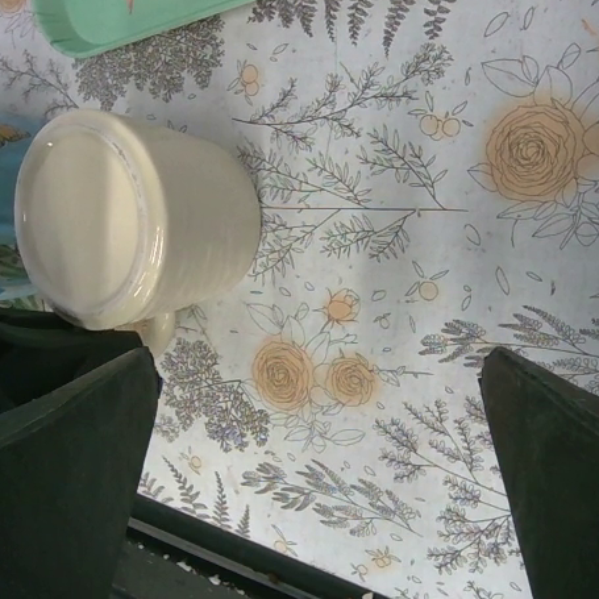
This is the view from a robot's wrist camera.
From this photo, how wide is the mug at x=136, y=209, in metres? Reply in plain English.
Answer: The mug at x=136, y=209: about 0.120 m.
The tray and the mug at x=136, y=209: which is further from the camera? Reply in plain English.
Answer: Farther: the tray
